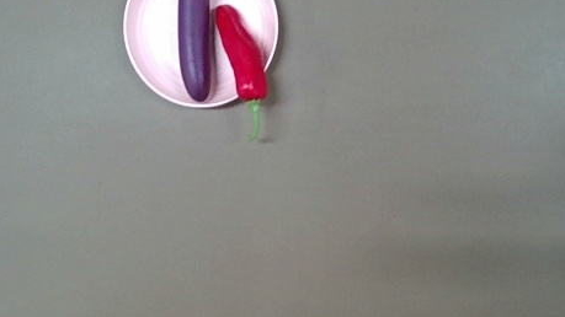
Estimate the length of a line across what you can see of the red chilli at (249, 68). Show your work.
Actual span: about 3.8 cm
Endpoints: (234, 73), (263, 64)
Span in the image = sqrt((263 - 234)^2 + (73 - 64)^2) = 30 px
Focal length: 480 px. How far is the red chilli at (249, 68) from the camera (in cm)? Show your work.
Depth = focal length * actual span / span in the image = 480 * 3.8 / 30 = 60.8 cm
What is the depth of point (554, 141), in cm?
60.9
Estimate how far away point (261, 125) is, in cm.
63.8
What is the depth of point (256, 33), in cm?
61.5
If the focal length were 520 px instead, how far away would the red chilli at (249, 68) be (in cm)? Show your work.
Depth = focal length * actual span / span in the image = 520 * 3.8 / 30 = 65.9 cm
